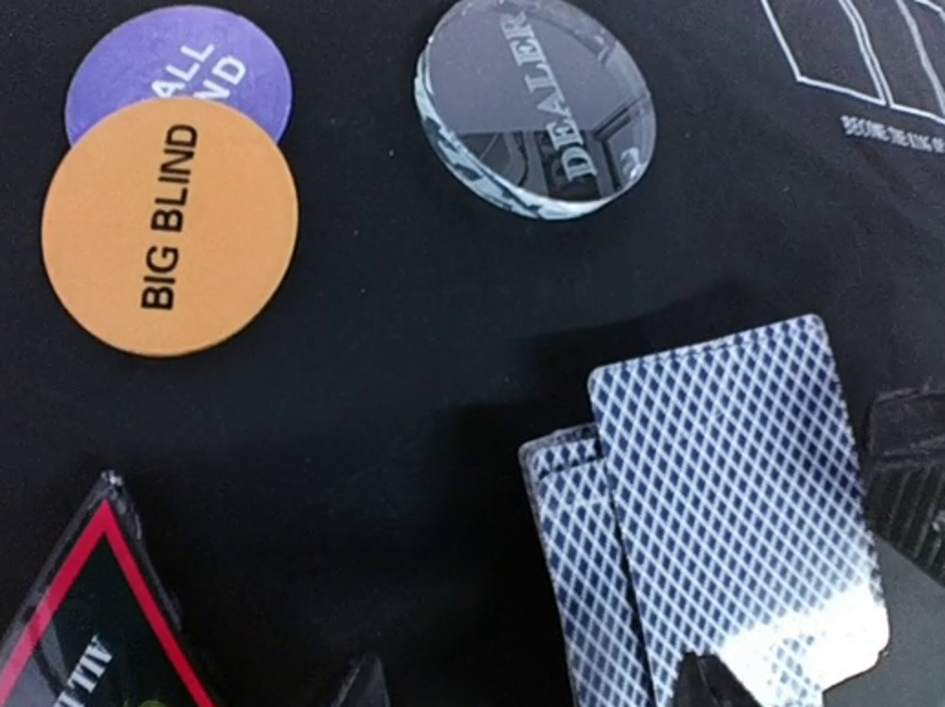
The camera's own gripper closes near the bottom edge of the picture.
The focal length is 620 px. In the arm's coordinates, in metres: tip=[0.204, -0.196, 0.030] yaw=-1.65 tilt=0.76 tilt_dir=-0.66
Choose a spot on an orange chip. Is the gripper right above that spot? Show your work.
Orange chip: at (170, 216)
Where the gripper would land: (472, 646)
Error right in the image ≈ -0.061 m
Error up in the image ≈ 0.078 m
Image right, in the arm's axes = (cos(yaw), sin(yaw)) = (cos(-1.65), sin(-1.65)) = (-0.079, -0.997)
Image up, in the arm's axes = (-sin(yaw), cos(yaw)) = (0.997, -0.079)
Move = error right * image right + error up * image up = -0.061 * (-0.079, -0.997) + 0.078 * (0.997, -0.079) = (0.083, 0.055) m
New position = tip + move = (0.204, -0.196) + (0.083, 0.055) = (0.287, -0.141) m
Length of the move = sqrt(0.083^2 + 0.055^2) = 0.100 m
Lined up (within 0.02 m)? 0.100 >= 0.02, so no
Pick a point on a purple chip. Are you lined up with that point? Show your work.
Purple chip: at (198, 52)
Where the gripper would land: (472, 646)
Error right in the image ≈ -0.064 m
Error up in the image ≈ 0.117 m
Image right, in the arm's axes = (cos(yaw), sin(yaw)) = (cos(-1.65), sin(-1.65)) = (-0.079, -0.997)
Image up, in the arm's axes = (-sin(yaw), cos(yaw)) = (0.997, -0.079)
Move = error right * image right + error up * image up = -0.064 * (-0.079, -0.997) + 0.117 * (0.997, -0.079) = (0.122, 0.055) m
New position = tip + move = (0.204, -0.196) + (0.122, 0.055) = (0.326, -0.141) m
Length of the move = sqrt(0.122^2 + 0.055^2) = 0.134 m
Lined up (within 0.02 m)? 0.134 >= 0.02, so no
